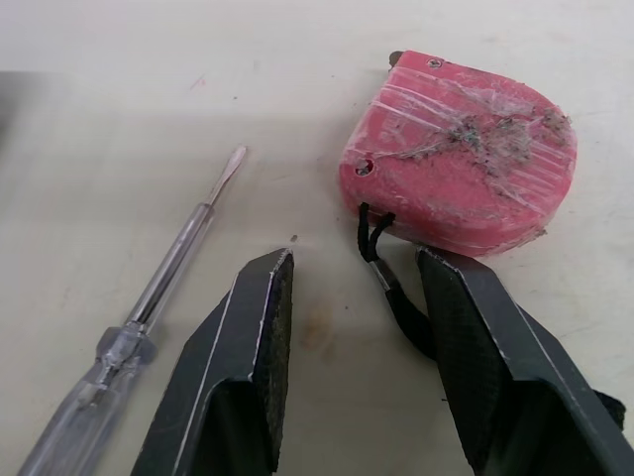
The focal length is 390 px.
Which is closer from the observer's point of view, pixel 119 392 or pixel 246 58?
pixel 119 392

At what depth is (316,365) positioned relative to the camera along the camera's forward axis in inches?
3.64

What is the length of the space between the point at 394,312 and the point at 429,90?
0.196 feet

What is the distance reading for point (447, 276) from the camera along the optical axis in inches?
2.99

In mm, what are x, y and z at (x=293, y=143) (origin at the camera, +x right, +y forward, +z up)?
(-7, 124, 30)

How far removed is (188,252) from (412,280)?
60 mm

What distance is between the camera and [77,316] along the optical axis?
101 millimetres

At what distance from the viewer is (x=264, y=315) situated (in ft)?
0.217

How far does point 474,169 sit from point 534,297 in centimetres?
3.7

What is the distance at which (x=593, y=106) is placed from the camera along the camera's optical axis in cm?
12.4

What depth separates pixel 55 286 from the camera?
0.345ft

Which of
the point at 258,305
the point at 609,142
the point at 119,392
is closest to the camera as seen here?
the point at 258,305

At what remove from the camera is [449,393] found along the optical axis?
0.242ft

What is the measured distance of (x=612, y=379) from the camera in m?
0.088

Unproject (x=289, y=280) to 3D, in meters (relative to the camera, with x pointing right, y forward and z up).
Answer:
(-0.006, 0.087, -0.010)

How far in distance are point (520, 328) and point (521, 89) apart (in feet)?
0.235

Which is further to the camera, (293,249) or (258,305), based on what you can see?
(293,249)

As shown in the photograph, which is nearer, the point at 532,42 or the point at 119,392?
the point at 119,392

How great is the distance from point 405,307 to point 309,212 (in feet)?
0.125

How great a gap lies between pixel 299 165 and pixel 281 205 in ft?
0.050

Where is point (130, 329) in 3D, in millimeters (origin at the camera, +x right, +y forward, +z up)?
(-45, 93, -22)

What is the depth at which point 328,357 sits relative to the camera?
0.093 metres

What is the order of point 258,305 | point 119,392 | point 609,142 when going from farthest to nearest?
point 609,142 > point 119,392 > point 258,305
